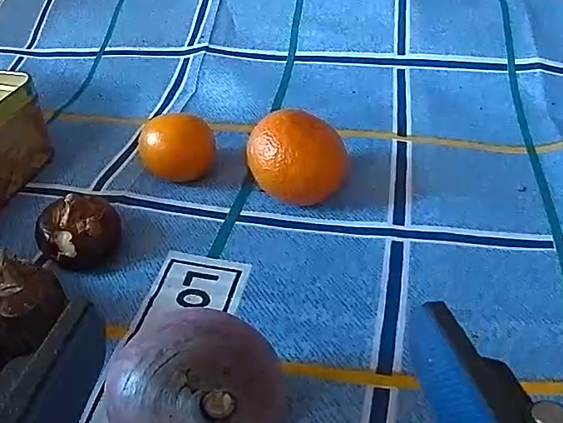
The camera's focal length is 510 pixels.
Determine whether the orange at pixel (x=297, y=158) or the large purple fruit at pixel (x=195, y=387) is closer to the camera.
large purple fruit
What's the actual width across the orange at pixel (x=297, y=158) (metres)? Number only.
0.048
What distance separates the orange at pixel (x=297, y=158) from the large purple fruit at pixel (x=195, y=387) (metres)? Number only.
0.130
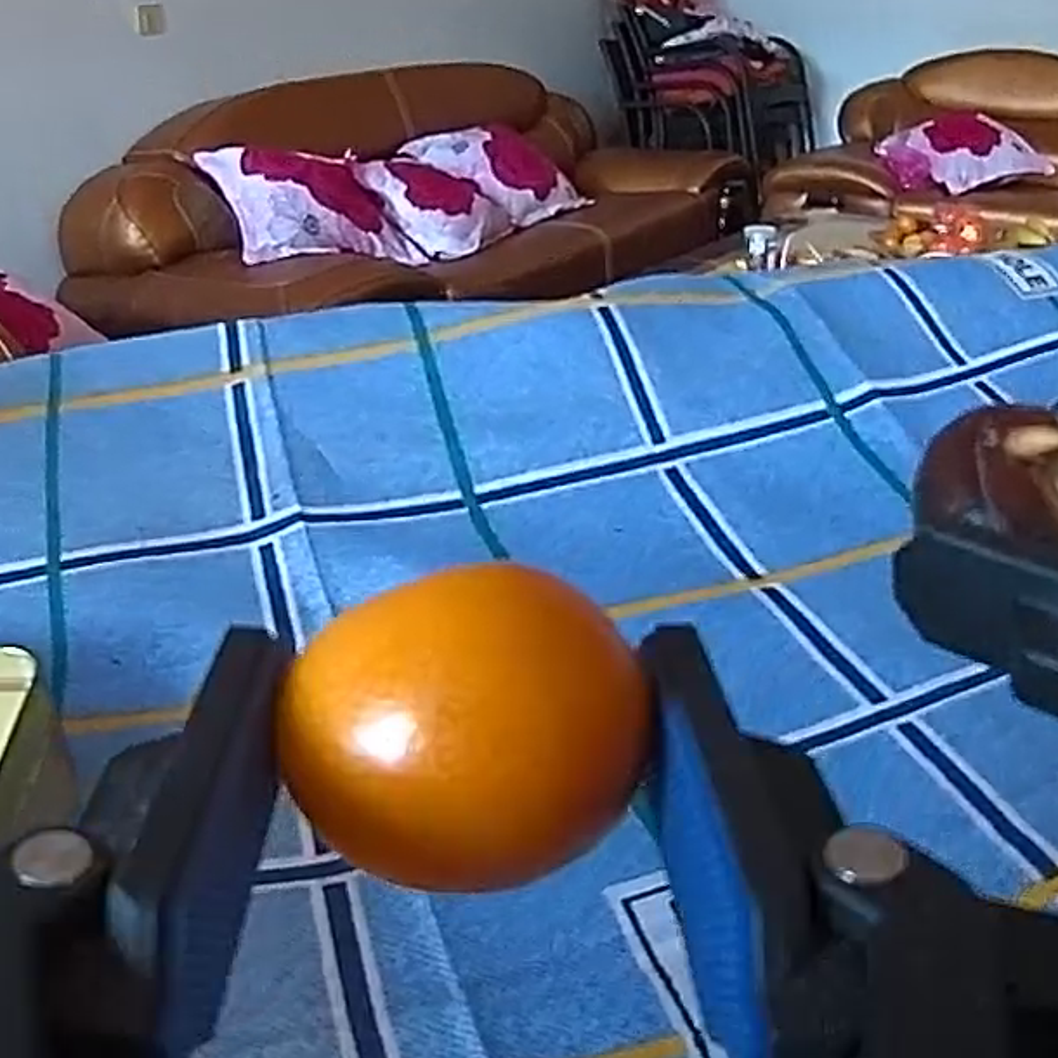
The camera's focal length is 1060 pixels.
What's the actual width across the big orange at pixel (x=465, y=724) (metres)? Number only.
0.036
